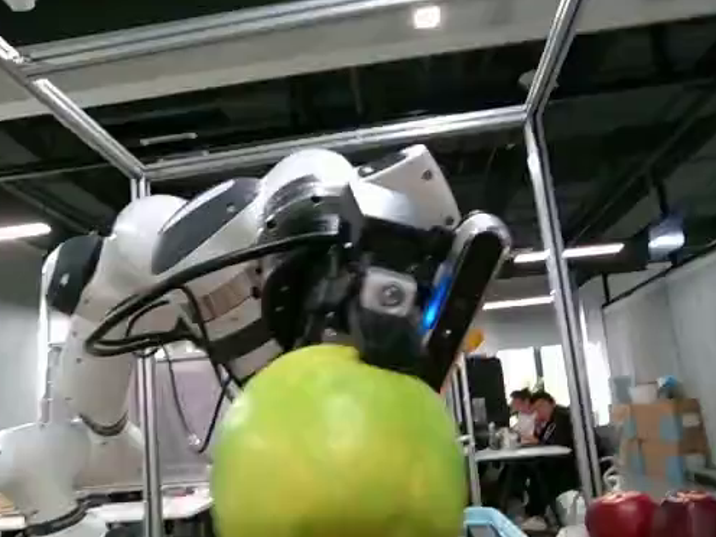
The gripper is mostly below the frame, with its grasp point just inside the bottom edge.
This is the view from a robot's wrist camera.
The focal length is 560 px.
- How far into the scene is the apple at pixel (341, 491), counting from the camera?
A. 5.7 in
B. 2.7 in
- A
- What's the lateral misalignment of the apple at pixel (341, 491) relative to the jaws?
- right 0.4 in
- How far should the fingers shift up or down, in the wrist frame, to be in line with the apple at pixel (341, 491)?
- up 0.6 in
